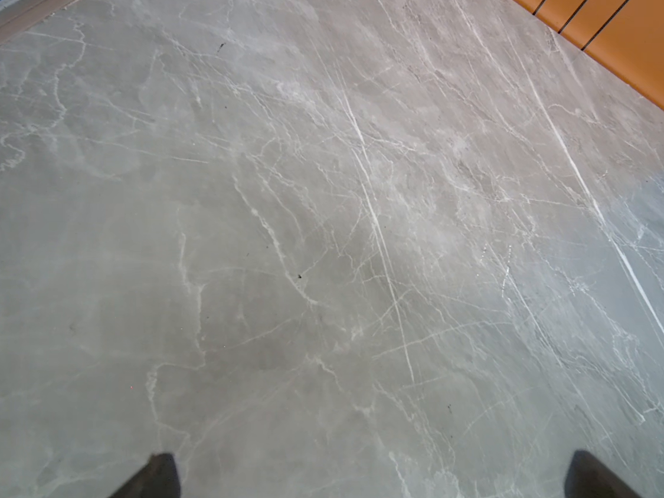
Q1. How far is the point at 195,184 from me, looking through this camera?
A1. 227 millimetres

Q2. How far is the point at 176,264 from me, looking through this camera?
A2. 207 millimetres

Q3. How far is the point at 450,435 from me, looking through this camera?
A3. 207 millimetres

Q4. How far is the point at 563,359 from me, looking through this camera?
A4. 245 millimetres

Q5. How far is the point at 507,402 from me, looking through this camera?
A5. 222 millimetres

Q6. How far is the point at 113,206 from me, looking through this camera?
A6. 211 millimetres

